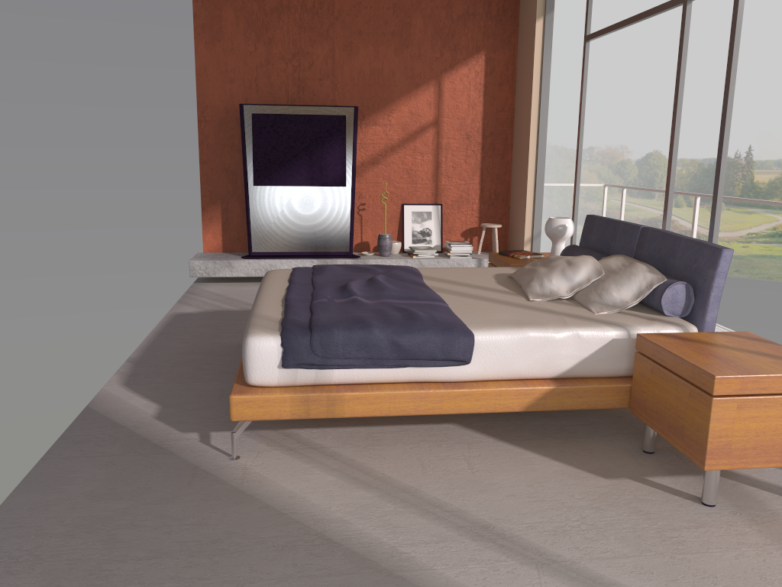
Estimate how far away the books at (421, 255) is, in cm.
748.3
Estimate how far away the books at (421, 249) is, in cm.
747.1
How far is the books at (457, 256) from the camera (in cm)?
750.8
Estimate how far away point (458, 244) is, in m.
7.474
